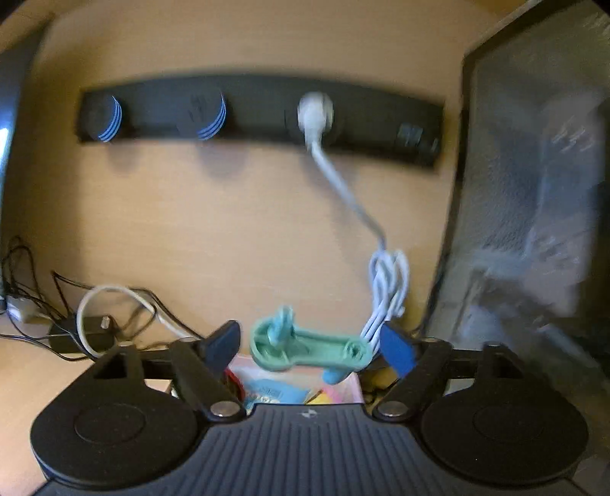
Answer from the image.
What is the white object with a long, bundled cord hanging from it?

It is a white electrical plug with its cable.

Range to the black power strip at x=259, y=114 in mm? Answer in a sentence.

Measured from the camera, the black power strip at x=259, y=114 is 274 millimetres away.

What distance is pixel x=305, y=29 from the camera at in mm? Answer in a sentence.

Pixel x=305, y=29 lies at roughly 254 millimetres from the camera.

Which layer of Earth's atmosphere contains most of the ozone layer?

The stratosphere

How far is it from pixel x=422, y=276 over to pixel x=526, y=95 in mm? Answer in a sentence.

The straight-line distance between pixel x=422, y=276 and pixel x=526, y=95 is 236 millimetres.

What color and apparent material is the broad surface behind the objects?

Light tan, wood-like

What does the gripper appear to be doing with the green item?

Holding it between its fingers

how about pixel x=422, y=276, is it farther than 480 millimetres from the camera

no

